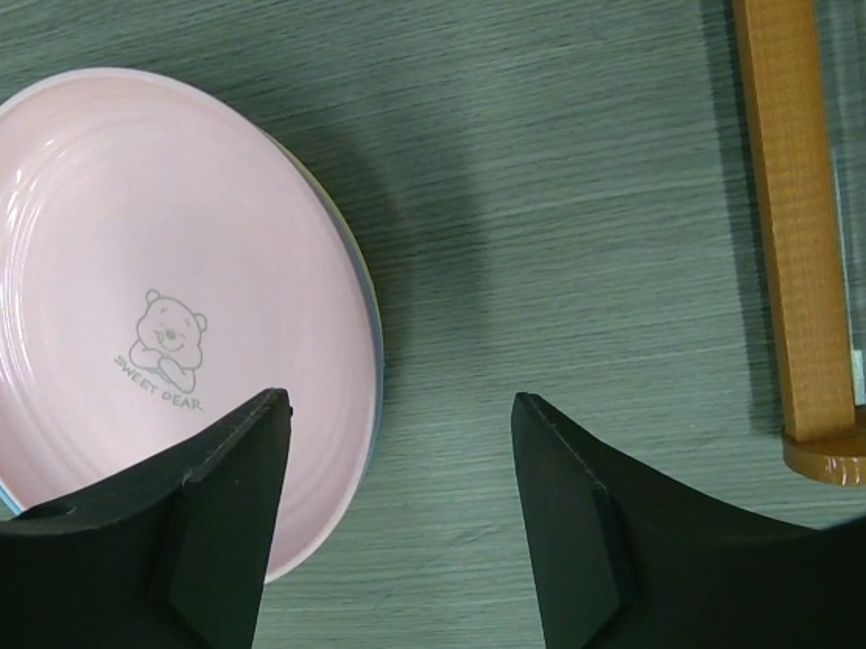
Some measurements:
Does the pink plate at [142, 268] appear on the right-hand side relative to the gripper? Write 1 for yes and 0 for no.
0
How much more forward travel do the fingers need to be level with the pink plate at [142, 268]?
Around 10.2 cm to go.
